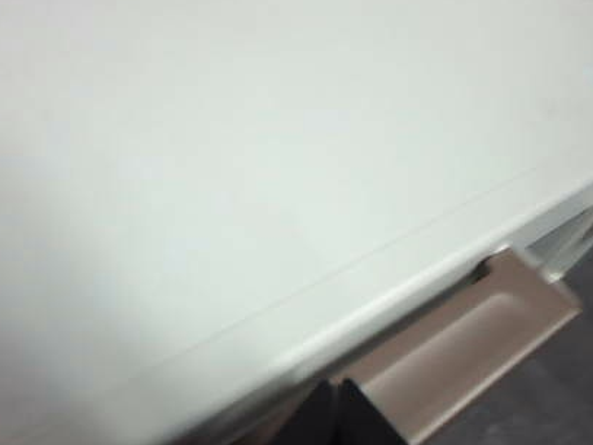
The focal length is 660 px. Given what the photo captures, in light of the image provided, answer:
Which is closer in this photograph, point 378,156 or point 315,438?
point 315,438

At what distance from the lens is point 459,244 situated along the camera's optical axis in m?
0.17

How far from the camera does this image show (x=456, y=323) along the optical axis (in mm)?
167

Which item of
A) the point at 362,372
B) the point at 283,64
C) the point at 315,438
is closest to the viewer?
the point at 315,438

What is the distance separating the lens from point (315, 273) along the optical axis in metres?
0.15

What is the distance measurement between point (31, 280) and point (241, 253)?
4.2 centimetres

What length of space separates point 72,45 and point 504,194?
12.3 cm

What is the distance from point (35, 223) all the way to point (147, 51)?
66mm

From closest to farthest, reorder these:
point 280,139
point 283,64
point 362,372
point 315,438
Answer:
1. point 315,438
2. point 362,372
3. point 280,139
4. point 283,64

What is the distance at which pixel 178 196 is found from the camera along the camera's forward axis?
154 millimetres

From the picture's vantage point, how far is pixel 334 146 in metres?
0.18

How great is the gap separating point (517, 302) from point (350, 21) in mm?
108

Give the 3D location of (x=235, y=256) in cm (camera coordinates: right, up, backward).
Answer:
(-1.3, -0.7, -14.7)

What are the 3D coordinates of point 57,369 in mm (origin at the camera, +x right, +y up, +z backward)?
(-43, -26, -121)

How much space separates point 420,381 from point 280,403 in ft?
0.11

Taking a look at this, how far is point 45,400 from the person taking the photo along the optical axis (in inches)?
4.62

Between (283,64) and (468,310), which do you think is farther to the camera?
(283,64)

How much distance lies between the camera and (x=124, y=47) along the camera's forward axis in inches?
7.24

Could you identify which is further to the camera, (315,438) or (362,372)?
(362,372)

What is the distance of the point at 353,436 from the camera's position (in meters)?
0.10

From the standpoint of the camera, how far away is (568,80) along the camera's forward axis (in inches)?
9.14

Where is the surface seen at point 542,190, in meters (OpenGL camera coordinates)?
(0.072, 0.009, -0.189)

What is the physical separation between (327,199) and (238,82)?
4.6 centimetres
